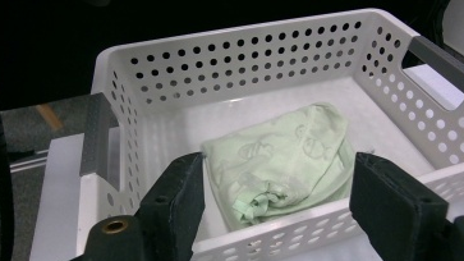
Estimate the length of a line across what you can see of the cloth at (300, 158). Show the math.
Physical span ≈ 13.2 cm
Endpoints: (212, 186), (349, 144)
Span in the image = √((349 − 212)² + (186 − 144)²) = 143 px
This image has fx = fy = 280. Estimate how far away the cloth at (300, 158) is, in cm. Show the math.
Depth = focal length × physical span / span in the image = 280 × 13.2 / 143 = 25.8 cm
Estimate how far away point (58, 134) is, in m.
1.237
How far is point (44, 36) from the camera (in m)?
0.976
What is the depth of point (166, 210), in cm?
6.8
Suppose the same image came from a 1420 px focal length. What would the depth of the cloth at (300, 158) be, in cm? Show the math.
Depth = focal length × physical span / span in the image = 1420 × 13.2 / 143 = 131.1 cm
